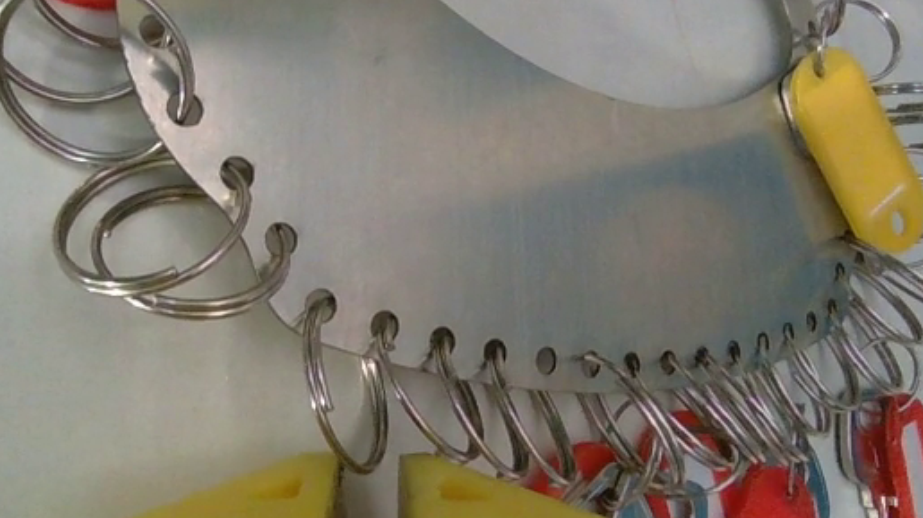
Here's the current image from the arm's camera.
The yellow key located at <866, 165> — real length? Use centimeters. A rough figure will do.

~5 centimeters

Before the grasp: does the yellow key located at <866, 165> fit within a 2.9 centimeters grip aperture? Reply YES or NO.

YES

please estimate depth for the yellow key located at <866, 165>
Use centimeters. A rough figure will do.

~15 centimeters

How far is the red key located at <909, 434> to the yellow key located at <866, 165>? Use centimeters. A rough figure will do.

~6 centimeters

